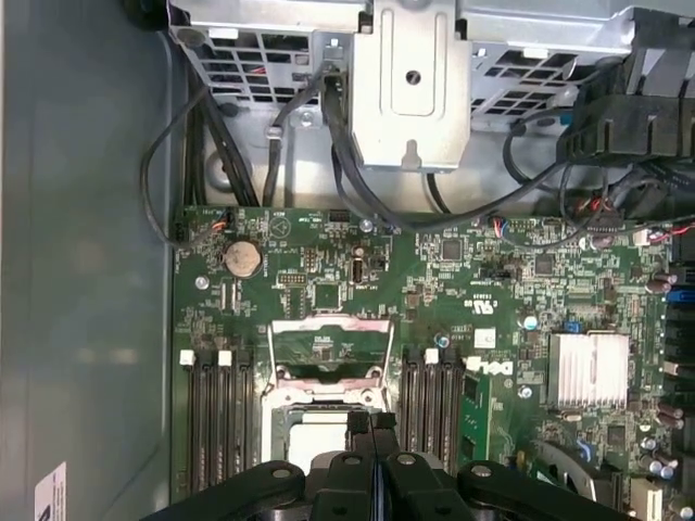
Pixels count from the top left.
The surface at <159, 231> — depth? Tell me briefly.
Measured from the camera, the surface at <159, 231> is 8.4 inches away.
The cpu seen at <310, 435> — depth? Tell me briefly.
Measured from the camera, the cpu seen at <310, 435> is 9.7 inches away.
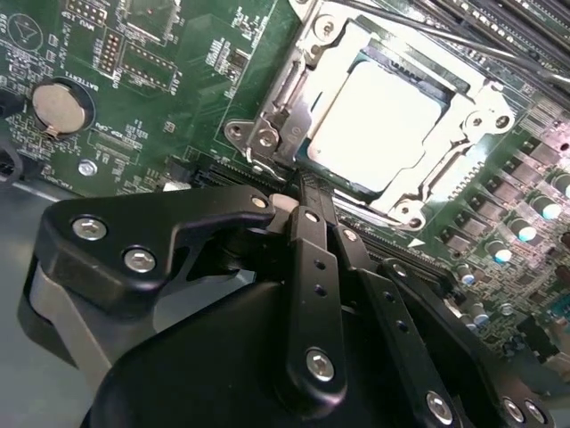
The cpu cover seen at <462, 90> — depth? Tell me briefly.
Measured from the camera, the cpu cover seen at <462, 90> is 5.4 inches away.
The surface at <313, 61> — depth? Tell me briefly.
Measured from the camera, the surface at <313, 61> is 5.0 inches away.
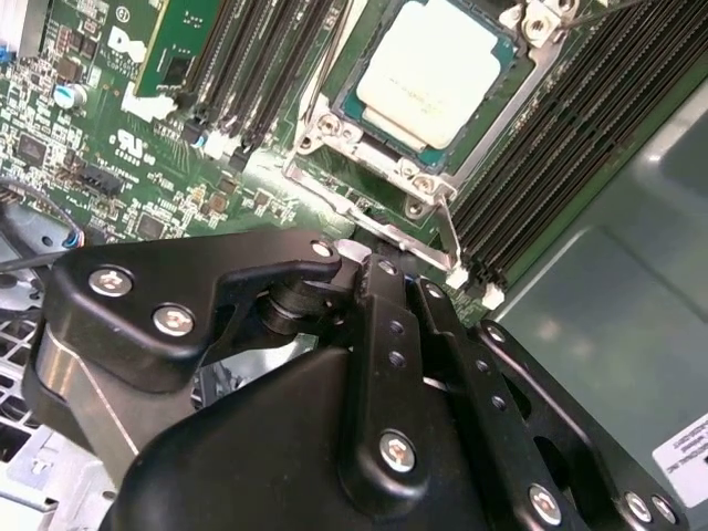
The cpu cover seen at <323, 135> — depth? Tell me briefly.
Measured from the camera, the cpu cover seen at <323, 135> is 7.0 inches away.
The surface at <480, 354> — depth? Tell me briefly.
Measured from the camera, the surface at <480, 354> is 3.9 inches away.
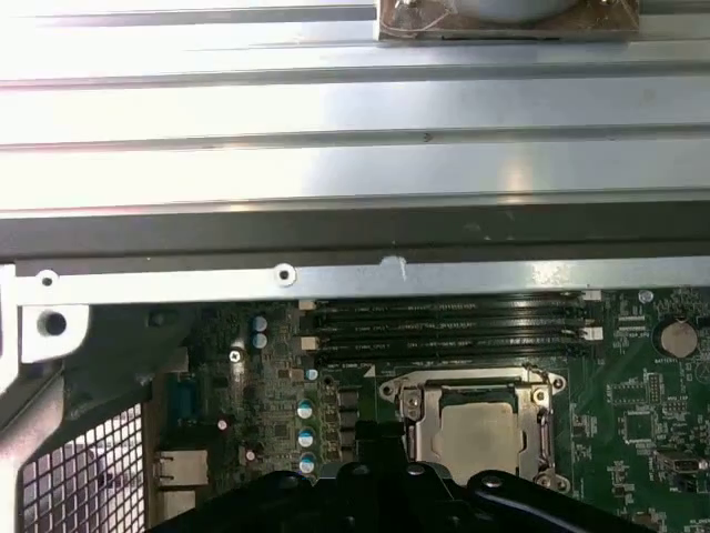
The cover seen at <543, 426> — depth? Tell me briefly.
Measured from the camera, the cover seen at <543, 426> is 9.2 inches away.
The cpu seen at <478, 431> — depth? Tell me briefly.
Measured from the camera, the cpu seen at <478, 431> is 9.1 inches away.
